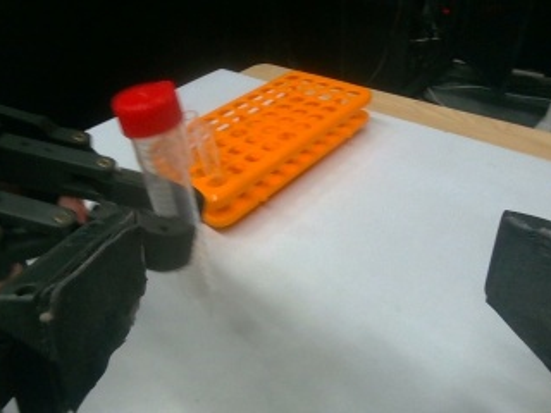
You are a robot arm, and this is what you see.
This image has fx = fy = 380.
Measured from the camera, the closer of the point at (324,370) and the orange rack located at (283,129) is the point at (324,370).
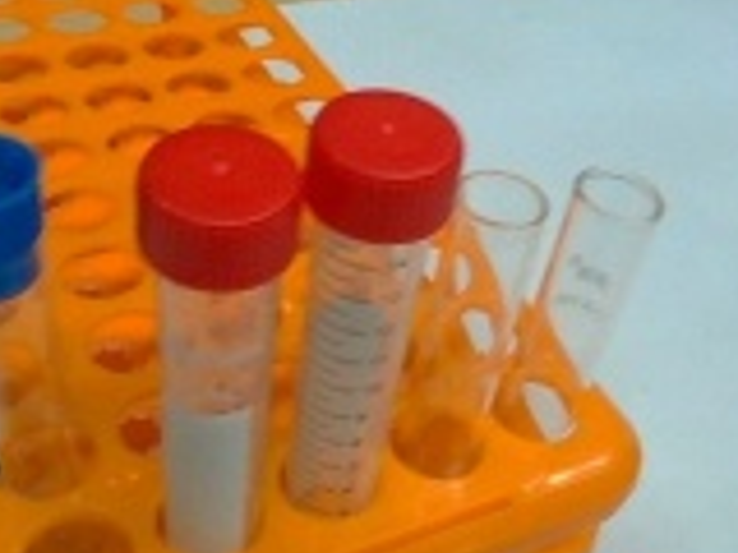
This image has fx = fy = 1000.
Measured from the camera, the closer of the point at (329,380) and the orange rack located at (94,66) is the point at (329,380).
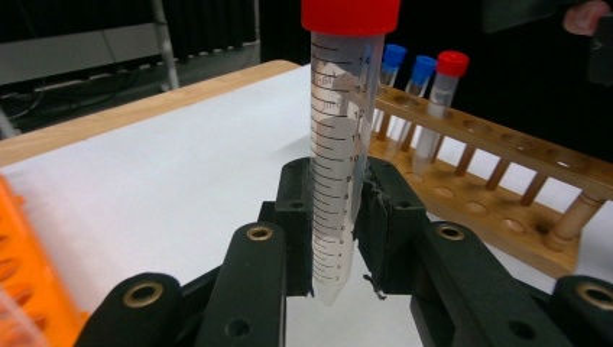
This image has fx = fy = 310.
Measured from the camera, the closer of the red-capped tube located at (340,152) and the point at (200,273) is the red-capped tube located at (340,152).
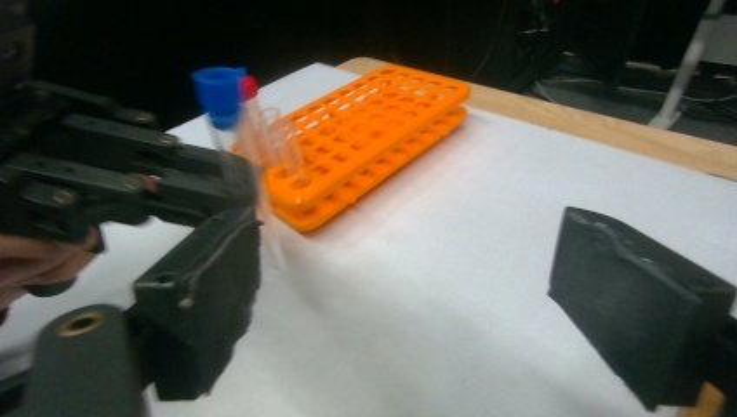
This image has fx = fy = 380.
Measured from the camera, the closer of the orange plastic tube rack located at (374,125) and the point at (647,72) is the orange plastic tube rack located at (374,125).
